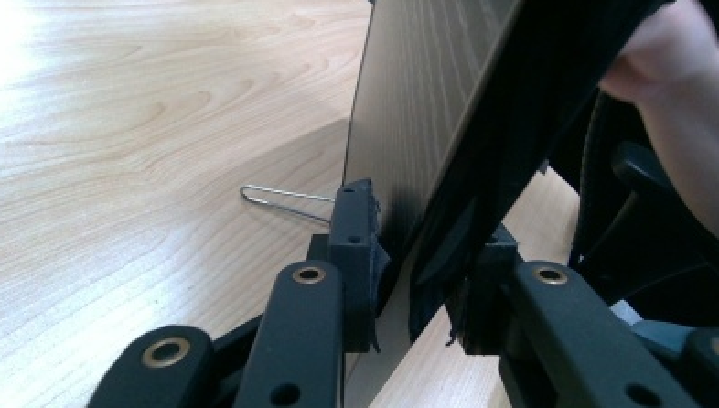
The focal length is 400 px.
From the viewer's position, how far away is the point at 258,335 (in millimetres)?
61

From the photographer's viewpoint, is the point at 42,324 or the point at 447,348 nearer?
the point at 42,324

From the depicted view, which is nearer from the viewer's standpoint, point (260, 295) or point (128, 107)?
point (260, 295)

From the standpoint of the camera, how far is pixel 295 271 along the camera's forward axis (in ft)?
0.254

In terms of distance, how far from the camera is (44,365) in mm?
177

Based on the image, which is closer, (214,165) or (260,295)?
(260,295)

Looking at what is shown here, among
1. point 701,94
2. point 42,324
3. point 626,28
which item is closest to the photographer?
point 626,28

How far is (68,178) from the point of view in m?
0.232

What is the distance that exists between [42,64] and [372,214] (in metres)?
0.291

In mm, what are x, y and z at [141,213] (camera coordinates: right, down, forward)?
(-131, 6, 240)

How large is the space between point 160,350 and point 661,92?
13.58 inches

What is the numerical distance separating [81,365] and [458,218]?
0.198 metres

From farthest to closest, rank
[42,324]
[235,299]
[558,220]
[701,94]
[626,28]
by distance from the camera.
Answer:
1. [558,220]
2. [701,94]
3. [235,299]
4. [42,324]
5. [626,28]

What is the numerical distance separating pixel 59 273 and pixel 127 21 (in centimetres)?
23.3

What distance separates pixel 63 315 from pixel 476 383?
25.8cm

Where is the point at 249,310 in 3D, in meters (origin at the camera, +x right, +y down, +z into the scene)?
(-0.065, 0.063, 0.236)

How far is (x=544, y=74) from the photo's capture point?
0.054 metres

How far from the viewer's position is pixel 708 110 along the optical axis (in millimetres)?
284

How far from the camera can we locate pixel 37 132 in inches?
9.44

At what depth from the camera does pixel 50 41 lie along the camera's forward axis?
0.931 feet

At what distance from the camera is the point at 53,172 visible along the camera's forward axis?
23.0 cm

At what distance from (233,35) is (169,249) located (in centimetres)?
24.8

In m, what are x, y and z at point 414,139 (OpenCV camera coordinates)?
(0.012, -0.014, 0.090)
